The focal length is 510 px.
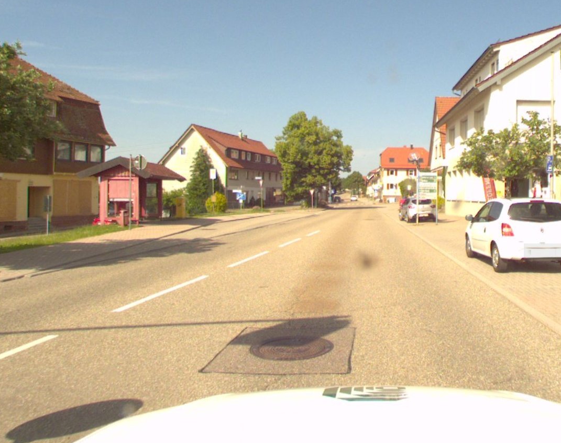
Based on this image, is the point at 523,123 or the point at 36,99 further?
the point at 523,123

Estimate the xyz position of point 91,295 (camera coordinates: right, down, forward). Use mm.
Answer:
(-3066, 1204, 9203)

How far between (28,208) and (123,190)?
2007 centimetres

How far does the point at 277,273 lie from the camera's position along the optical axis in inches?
424

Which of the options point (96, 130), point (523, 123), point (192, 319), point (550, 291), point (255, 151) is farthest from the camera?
point (255, 151)

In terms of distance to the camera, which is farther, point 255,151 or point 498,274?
point 255,151

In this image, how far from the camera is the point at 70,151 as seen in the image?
41814 millimetres

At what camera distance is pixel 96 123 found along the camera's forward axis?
45379 mm

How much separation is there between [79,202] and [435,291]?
40099mm

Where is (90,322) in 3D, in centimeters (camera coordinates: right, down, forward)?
(-237, 127, 712)

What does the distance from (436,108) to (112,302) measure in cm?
4302

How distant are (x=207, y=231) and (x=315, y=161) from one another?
36.8m

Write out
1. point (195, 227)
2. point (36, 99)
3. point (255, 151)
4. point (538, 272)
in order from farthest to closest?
point (255, 151) > point (195, 227) > point (36, 99) > point (538, 272)

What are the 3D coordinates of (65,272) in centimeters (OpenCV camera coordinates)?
(-476, 109, 1254)

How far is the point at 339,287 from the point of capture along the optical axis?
29.1 ft

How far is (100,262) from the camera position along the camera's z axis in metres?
14.3

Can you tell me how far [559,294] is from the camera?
735 cm

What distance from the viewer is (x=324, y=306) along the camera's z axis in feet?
24.0

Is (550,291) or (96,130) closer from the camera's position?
(550,291)

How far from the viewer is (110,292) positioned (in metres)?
9.38

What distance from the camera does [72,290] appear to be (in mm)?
9702

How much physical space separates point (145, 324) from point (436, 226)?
65.1 feet

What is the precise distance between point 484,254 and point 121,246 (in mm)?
12178
